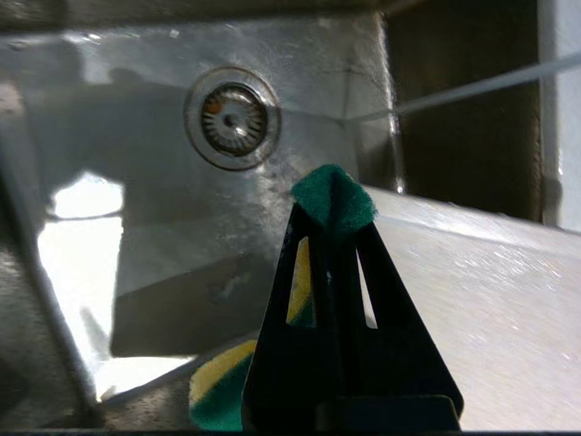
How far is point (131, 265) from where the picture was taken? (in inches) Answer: 17.1 inches
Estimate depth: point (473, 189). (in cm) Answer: 50.3 centimetres
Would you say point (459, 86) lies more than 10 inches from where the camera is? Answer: yes
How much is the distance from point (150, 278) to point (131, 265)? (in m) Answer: 0.026 metres
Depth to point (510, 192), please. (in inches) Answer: 18.1 inches
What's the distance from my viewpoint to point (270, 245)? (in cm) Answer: 51.9 centimetres
